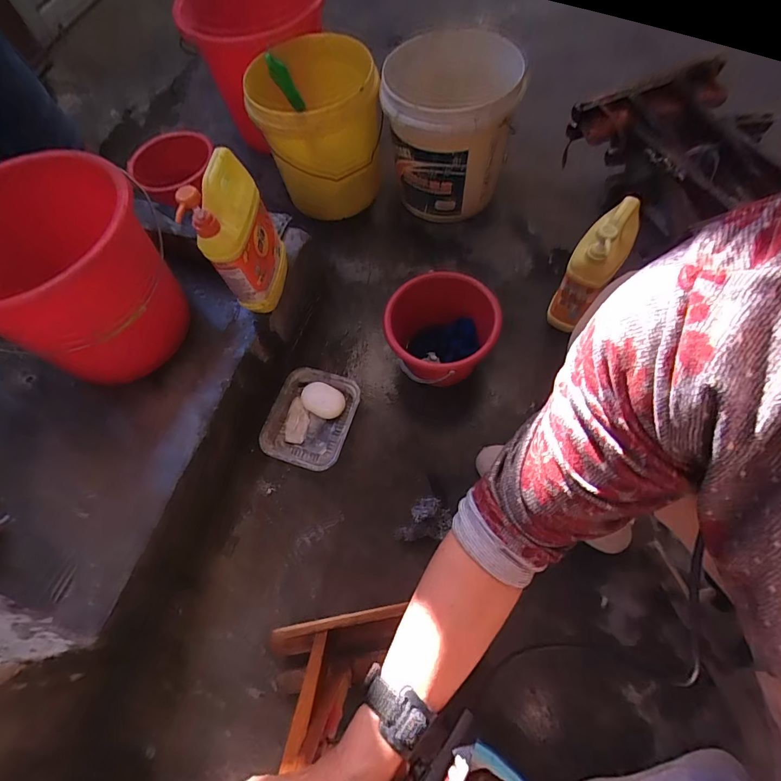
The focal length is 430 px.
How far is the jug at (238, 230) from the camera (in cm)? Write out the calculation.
Opposite edges: (182, 186), (276, 307)
True size ~ 23.9 cm
Size in the image = sqrt((276 - 182)**2 + (307 - 186)**2) = 153 px
Distance = focal length * true size / size in the image = 430 * 23.9 / 153 = 67.2 cm
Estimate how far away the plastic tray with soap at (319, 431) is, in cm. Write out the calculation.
Opposite edges: (327, 372), (292, 465)
True size ~ 18.4 cm
Size in the image = sqrt((327 - 292)**2 + (465 - 372)**2) = 99 px
Distance = focal length * true size / size in the image = 430 * 18.4 / 99 = 79.9 cm
